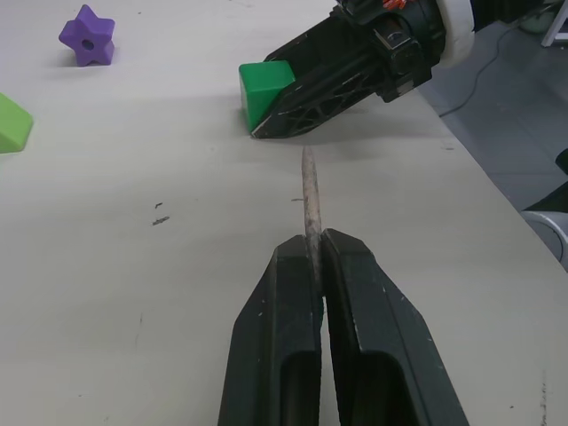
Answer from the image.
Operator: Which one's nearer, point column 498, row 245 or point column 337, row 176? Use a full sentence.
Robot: Of point column 498, row 245 and point column 337, row 176, the camera is closer to point column 498, row 245.
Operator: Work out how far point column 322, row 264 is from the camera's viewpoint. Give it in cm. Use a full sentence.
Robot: Looking through the camera, point column 322, row 264 is about 9.0 cm away.
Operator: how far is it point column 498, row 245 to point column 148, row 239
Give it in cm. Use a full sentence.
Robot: From point column 498, row 245 to point column 148, row 239 it is 15.3 cm.
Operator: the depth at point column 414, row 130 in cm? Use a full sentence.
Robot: Point column 414, row 130 lies at roughly 21.0 cm from the camera.
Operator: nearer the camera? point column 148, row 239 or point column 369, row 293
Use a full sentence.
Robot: Comparing point column 148, row 239 and point column 369, row 293, the smaller distance from the camera belongs to point column 369, row 293.
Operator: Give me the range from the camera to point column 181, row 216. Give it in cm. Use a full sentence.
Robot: The estimated depth of point column 181, row 216 from the camera is 15.9 cm.
